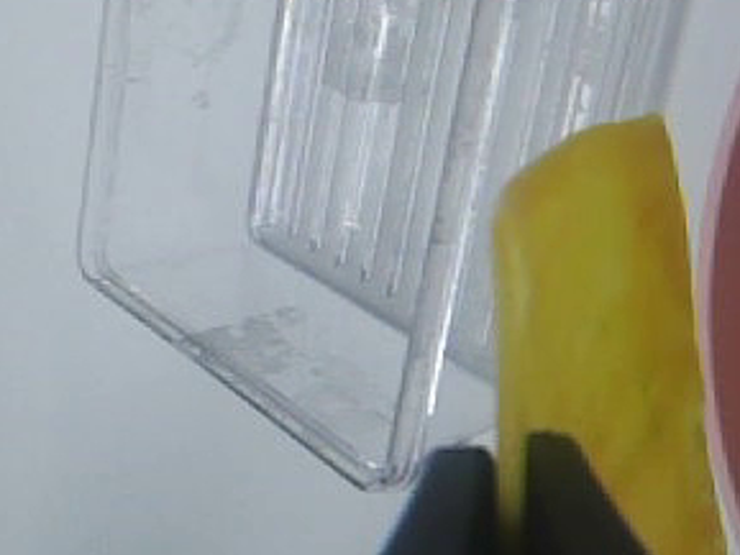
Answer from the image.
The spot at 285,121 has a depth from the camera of 362 mm.
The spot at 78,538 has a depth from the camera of 488 mm.
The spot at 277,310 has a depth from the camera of 345 mm.
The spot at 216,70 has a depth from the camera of 380 mm.
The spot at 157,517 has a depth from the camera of 444 mm.
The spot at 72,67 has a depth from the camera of 450 mm.
